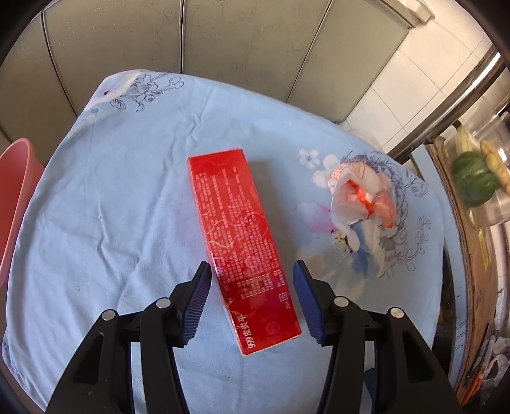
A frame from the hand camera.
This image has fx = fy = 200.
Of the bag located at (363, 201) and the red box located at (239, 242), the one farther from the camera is the bag.
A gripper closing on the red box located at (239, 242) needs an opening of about 4.0 centimetres.
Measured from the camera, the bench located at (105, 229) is 12.0 centimetres away.
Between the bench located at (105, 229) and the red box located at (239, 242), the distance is 10.6 centimetres.
